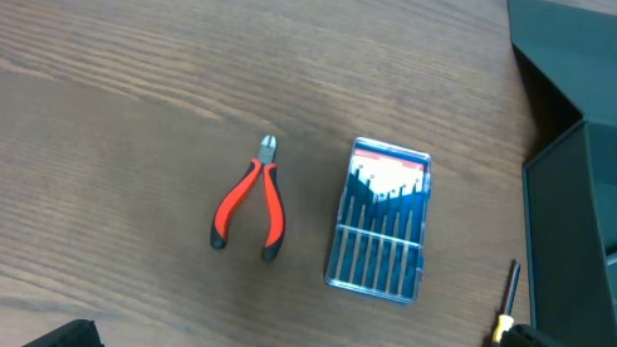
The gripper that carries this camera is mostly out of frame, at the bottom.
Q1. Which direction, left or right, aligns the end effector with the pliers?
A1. Left.

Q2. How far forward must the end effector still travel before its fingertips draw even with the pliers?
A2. Approx. 25.2 centimeters.

